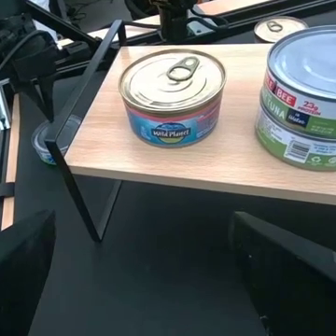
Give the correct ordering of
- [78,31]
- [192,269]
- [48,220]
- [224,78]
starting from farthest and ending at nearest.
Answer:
[78,31], [192,269], [224,78], [48,220]

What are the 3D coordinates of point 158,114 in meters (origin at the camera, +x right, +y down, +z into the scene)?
(-0.007, -0.041, 0.231)

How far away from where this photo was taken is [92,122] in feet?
0.938

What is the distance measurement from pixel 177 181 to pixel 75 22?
294.2 cm

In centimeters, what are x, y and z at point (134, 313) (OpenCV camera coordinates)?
(-3.5, 15.2, 31.3)

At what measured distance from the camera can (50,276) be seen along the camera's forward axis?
33.9cm

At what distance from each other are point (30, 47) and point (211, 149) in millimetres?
268

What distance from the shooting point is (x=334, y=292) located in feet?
0.224

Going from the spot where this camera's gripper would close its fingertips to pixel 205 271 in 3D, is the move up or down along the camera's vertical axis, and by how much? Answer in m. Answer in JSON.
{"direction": "down", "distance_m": 0.093}

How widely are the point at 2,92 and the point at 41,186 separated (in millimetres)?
233

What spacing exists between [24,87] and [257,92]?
0.314 metres

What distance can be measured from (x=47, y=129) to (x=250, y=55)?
342 millimetres

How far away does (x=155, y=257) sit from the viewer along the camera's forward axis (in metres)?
0.352

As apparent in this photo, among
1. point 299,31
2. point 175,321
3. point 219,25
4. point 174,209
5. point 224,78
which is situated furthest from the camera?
point 219,25

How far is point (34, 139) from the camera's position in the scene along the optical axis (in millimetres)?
486

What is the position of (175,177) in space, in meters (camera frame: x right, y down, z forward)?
(0.004, 0.007, 0.238)

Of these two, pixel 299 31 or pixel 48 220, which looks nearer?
pixel 48 220

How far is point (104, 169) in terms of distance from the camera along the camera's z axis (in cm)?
24.8

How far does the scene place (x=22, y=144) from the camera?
1.601 ft

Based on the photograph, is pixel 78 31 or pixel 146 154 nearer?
pixel 146 154

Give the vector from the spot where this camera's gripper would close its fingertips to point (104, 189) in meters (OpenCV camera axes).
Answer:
(-0.080, 0.012, 0.305)

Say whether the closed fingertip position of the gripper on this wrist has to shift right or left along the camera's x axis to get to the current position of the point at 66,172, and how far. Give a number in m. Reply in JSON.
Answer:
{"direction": "left", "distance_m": 0.082}

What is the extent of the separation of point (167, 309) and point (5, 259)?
0.934ft

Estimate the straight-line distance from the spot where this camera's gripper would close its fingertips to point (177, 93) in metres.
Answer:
0.151

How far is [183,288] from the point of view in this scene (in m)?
0.328

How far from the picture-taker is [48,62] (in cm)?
37.6

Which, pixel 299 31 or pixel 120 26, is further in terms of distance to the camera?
pixel 120 26
